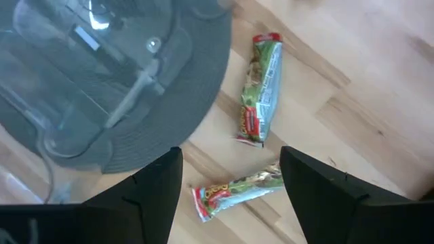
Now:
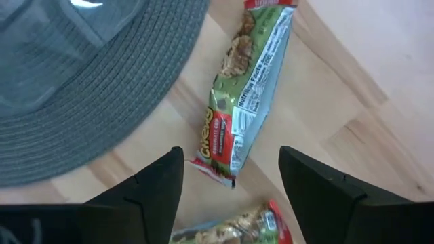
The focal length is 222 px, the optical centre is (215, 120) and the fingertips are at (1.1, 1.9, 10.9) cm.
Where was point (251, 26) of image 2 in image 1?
[258, 56]
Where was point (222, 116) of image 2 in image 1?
[250, 109]
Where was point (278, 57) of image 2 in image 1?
[277, 70]
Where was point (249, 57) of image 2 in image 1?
[260, 74]
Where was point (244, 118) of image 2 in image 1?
[263, 108]
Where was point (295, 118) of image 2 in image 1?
[294, 102]
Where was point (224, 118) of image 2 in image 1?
[251, 110]
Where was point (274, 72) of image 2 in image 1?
[276, 79]
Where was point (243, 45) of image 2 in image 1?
[256, 67]
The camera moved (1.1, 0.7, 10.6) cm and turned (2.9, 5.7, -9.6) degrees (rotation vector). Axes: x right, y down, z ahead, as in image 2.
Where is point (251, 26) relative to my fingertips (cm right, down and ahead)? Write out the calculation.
Same point in image 1: (258, 56)
Lens distortion: small
Corrected for the turn = (258, 56) rotated by (-2.9, -5.7, 9.6) degrees = (244, 75)
Parallax in y = 75 − 26 = 49 px
Pixels from centre = 75 − 120 = -45 px
Depth = (focal length × move down − pixels from centre × move ahead) ÷ parallax = (222 × 0.7 − (-45) × 10.6) ÷ 49 = (155.4 − (-477)) ÷ 49 = 632.4 ÷ 49 = 12.9 cm
Right of the camera = (x − centre x) × depth ÷ focal length = (251 − 215) × 12.9 ÷ 222 = 2.1 cm
Down from the camera = (y − centre y) × depth ÷ focal length = (26 − 120) × 12.9 ÷ 222 = -5.5 cm
From the fingertips = (right, down, depth) − fingertips = (2.1, -5.5, 12.9) − (1.1, 1.9, 10.9) = (1.0, -7.4, 2.0) cm
Between the fingers? no
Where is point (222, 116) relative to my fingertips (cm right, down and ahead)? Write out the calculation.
Same point in image 1: (250, 109)
Lens distortion: small
Corrected for the turn = (250, 109) rotated by (-2.9, -5.7, 9.6) degrees = (228, 124)
Parallax in y = 124 − 116 = 8 px, too small to triangulate
Estimated depth ≈ 13.2 cm
Right of the camera = (x − centre x) × depth ÷ focal length = (222 − 215) × 13.2 ÷ 222 = 0.4 cm
Down from the camera = (y − centre y) × depth ÷ focal length = (116 − 120) × 13.2 ÷ 222 = -0.2 cm
From the fingertips = (right, down, depth) − fingertips = (0.4, -0.2, 13.2) − (1.1, 1.9, 10.9) = (-0.7, -2.1, 2.3) cm
Between the fingers? no
